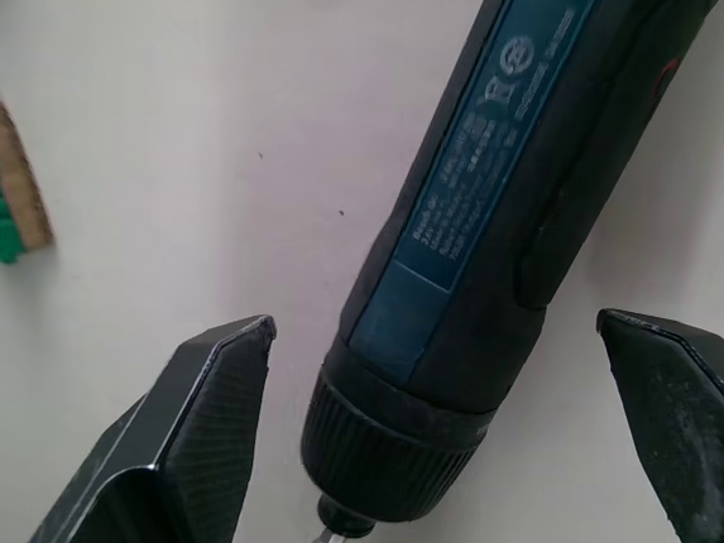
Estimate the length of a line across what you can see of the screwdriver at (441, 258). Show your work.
Actual span ~ 3.5 cm
Edge pixels: (383, 228), (545, 313)
Apparent span = sqrt((545 - 383)**2 + (313 - 228)**2) = 183 px
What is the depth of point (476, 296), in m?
0.089
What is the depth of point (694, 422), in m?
0.072
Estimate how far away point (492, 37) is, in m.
0.083
